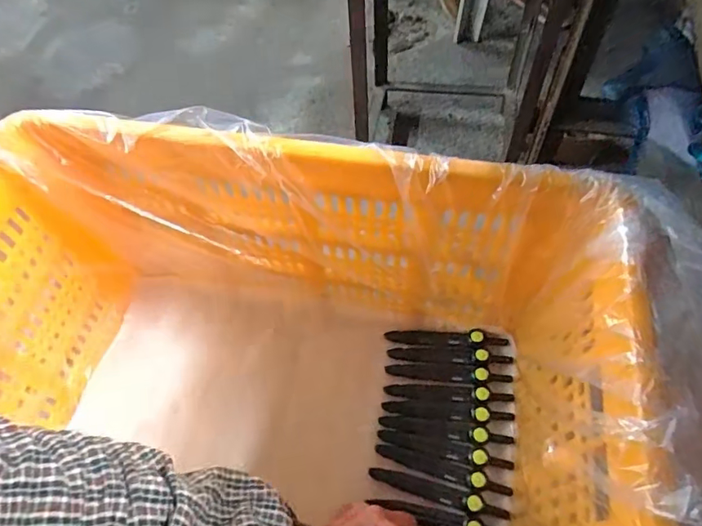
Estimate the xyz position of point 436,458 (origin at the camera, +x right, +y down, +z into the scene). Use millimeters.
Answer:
(84, 192, 490)

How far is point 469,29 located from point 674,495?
124.8 cm

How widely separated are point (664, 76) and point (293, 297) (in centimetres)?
63.7

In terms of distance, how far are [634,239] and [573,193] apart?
2.15 inches

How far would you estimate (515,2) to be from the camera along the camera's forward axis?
1324 mm

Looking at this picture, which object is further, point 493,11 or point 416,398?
point 493,11

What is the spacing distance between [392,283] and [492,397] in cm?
16.4

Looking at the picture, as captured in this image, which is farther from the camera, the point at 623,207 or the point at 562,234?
the point at 562,234

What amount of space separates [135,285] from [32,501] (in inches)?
13.38

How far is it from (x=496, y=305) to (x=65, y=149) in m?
0.420

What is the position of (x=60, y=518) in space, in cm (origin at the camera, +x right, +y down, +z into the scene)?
(-15.0, 13.2, 25.8)

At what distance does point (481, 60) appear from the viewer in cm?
133.0

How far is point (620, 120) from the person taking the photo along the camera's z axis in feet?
2.630

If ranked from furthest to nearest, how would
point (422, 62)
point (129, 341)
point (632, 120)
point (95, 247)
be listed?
point (422, 62), point (632, 120), point (129, 341), point (95, 247)

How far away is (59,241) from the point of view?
46.3 cm

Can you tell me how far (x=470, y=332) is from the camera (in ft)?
1.809

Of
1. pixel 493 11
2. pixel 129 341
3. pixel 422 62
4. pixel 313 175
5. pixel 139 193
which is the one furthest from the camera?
pixel 493 11

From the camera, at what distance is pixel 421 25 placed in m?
1.346

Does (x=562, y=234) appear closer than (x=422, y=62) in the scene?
Yes

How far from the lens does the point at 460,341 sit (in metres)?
0.552

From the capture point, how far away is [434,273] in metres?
0.478

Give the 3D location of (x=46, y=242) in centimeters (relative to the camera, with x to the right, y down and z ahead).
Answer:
(-27.4, -1.8, 45.0)

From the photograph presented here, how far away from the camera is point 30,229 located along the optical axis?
0.431 metres
